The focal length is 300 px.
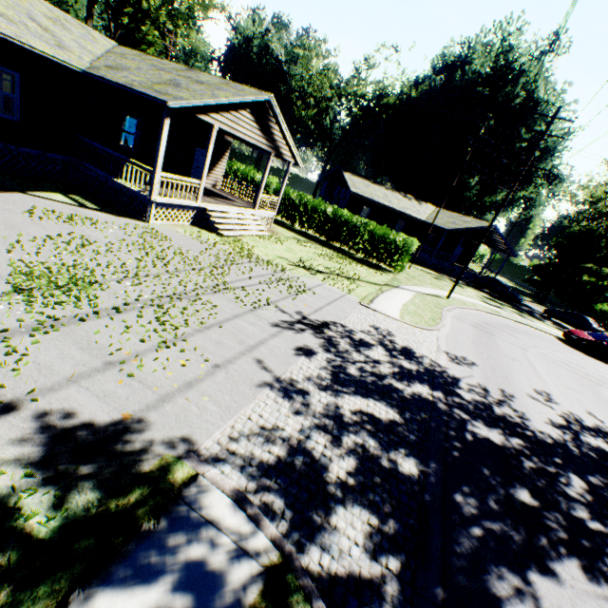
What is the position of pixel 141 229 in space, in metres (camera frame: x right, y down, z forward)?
(-6.19, -2.83, 11.55)

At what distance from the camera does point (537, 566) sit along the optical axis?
14.9 ft

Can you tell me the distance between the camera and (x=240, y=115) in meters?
14.1

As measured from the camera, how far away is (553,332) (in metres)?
24.4

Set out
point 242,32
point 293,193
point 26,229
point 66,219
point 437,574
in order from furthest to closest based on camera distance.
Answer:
point 242,32
point 293,193
point 66,219
point 26,229
point 437,574

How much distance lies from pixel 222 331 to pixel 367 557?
5075 mm

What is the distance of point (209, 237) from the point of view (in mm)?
13922

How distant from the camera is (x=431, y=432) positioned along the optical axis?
6.55 meters

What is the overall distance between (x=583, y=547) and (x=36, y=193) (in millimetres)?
17579

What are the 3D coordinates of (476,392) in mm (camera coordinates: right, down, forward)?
(5202, 2680, 9172)

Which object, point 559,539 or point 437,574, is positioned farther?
point 559,539

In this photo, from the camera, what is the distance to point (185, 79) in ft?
44.2

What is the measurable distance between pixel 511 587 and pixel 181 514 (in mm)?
4465

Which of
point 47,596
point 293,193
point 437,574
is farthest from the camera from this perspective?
point 293,193

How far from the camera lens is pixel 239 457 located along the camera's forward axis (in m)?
4.37

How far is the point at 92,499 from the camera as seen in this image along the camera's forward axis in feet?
10.9

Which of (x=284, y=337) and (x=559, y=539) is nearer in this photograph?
(x=559, y=539)

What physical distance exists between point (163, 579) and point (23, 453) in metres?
2.16

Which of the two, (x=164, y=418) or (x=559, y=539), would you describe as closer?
(x=164, y=418)

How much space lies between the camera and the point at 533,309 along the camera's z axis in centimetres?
3472

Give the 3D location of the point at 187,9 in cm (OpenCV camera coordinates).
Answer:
(-1360, -3437, 3553)

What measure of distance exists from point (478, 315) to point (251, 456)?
19.7m

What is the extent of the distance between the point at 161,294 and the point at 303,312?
14.1 feet
